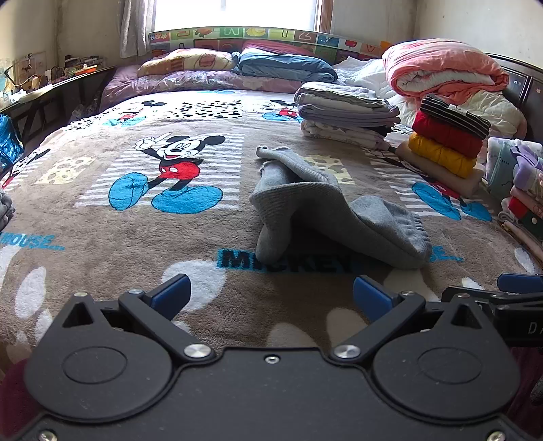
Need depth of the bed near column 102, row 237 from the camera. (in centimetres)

The z-distance from the camera to the bed near column 102, row 237 is 29.5 cm.

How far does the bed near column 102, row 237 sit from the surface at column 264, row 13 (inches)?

Taking depth into account, the surface at column 264, row 13 and the bed near column 102, row 237 are 73.9 in apart.

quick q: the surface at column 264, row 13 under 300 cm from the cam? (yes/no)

Yes

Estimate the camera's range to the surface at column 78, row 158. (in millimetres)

The surface at column 78, row 158 lies at roughly 501 mm from the camera.

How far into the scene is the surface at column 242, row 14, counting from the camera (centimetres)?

From the viewpoint of this photo, the surface at column 242, row 14 is 137.0 cm away.

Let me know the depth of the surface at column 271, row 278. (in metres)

The surface at column 271, row 278 sits 0.280 m from the camera.

